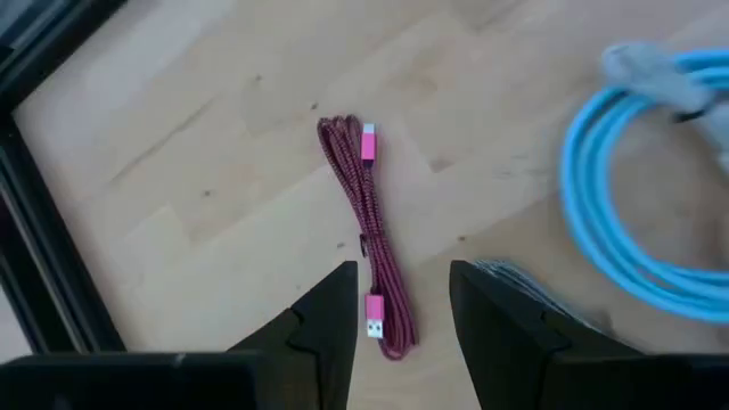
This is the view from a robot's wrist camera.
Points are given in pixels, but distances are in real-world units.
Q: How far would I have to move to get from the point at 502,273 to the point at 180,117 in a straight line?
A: ~27.5 centimeters
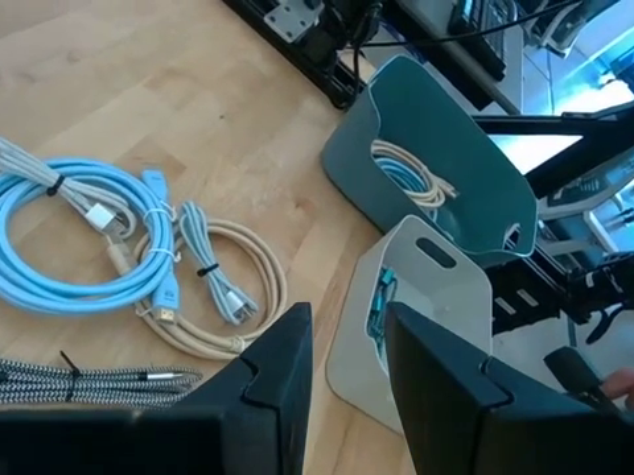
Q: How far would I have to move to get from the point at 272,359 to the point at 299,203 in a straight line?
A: ~41.9 centimeters
